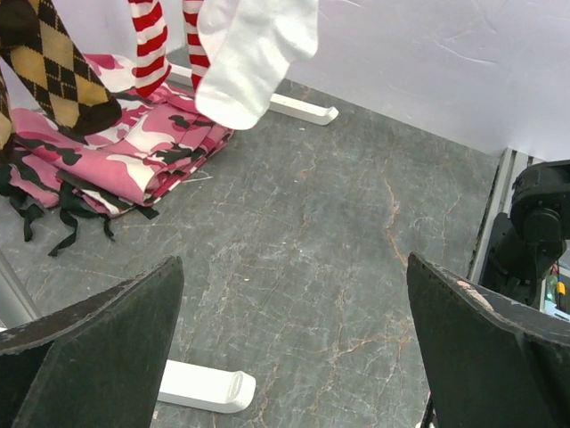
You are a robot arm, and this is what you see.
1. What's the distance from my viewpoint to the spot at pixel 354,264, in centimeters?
About 47.3 centimeters from the camera.
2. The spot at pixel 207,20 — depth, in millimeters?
438 millimeters, roughly.
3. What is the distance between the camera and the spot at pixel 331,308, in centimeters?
42.7 centimeters or so.
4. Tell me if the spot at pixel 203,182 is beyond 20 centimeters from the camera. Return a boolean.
true
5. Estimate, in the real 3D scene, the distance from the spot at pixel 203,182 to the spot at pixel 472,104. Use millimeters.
Close to 501 millimeters.
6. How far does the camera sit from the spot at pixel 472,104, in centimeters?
It's roughly 68.7 centimeters from the lens.
